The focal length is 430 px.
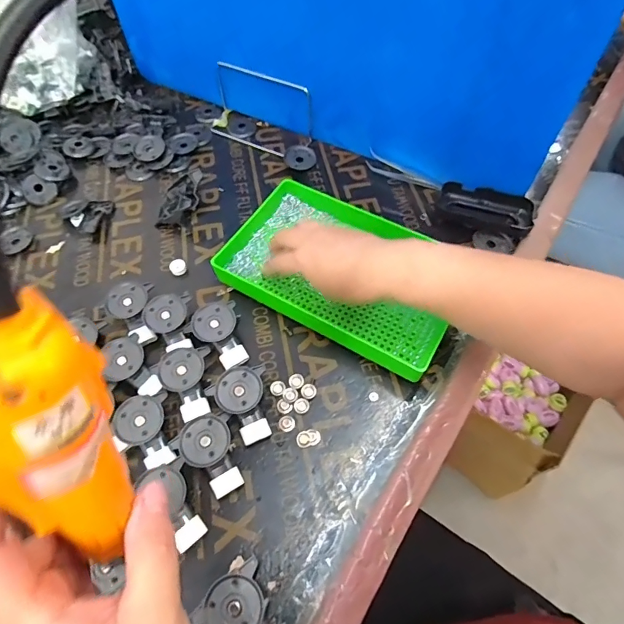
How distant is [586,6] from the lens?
1.173 feet

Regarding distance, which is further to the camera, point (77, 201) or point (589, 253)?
point (589, 253)

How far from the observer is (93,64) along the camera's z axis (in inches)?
25.47

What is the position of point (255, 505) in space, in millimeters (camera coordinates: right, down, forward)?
(-48, 165, 364)

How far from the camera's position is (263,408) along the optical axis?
0.40 m

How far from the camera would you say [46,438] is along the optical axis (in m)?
0.12

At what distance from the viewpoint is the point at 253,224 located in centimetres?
48.7

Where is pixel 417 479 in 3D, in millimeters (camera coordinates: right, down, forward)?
(91, 144, 368)

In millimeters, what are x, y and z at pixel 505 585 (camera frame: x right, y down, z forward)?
(219, 310, 484)

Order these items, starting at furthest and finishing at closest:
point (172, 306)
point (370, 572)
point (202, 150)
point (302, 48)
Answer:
point (202, 150) > point (302, 48) > point (172, 306) > point (370, 572)

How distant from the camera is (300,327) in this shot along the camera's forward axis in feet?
1.47

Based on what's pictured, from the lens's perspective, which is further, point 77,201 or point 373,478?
point 77,201

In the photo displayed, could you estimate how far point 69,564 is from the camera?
0.21 m

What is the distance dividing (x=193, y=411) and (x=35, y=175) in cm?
39.5

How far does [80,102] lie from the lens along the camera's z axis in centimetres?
64.6

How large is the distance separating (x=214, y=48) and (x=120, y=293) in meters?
0.36

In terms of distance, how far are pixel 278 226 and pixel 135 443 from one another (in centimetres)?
27.9

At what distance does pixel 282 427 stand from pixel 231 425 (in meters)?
0.05

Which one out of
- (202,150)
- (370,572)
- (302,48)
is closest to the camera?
(370,572)

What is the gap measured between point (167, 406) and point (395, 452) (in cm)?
21.8

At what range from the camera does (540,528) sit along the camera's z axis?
3.216ft

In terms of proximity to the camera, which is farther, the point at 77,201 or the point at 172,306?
the point at 77,201

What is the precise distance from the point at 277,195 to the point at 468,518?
0.85m
